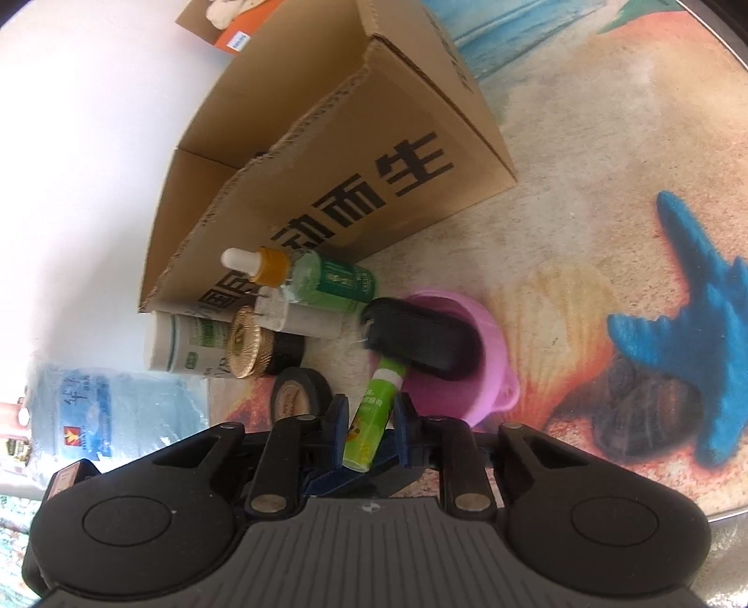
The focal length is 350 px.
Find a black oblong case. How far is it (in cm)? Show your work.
Pixel: (421, 339)
Edges: (411, 367), (430, 309)
Size in pixels = sqrt((430 - 411)^2 + (367 - 309)^2) = 61 px
Physical size: about 2.4 cm
Distance = focal length * physical size / size in pixels = 350 * 2.4 / 61 = 13.8 cm
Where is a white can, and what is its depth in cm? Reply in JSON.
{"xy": [187, 344], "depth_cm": 24.7}
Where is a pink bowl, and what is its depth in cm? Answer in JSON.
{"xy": [491, 337], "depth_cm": 15.0}
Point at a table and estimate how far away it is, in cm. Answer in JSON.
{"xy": [561, 211], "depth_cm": 14.3}
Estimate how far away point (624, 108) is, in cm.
11.8
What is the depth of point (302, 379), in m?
0.236
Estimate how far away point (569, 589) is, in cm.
3.4
